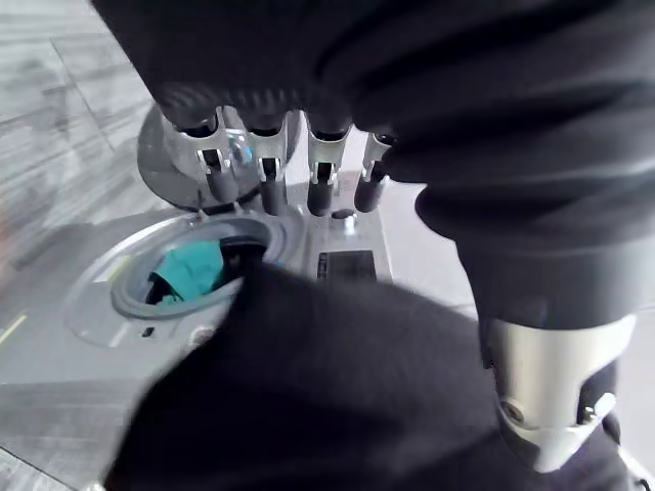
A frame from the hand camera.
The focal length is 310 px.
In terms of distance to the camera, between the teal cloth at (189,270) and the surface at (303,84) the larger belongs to the teal cloth at (189,270).
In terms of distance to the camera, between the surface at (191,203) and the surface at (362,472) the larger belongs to the surface at (191,203).
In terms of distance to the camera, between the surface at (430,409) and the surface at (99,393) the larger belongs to the surface at (99,393).
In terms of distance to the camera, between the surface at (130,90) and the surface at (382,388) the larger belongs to the surface at (130,90).
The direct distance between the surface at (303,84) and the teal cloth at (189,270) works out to 65.1 cm.
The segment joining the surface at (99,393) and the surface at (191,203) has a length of 45.7 cm.
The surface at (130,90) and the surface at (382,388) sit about 125.3 cm from each other.
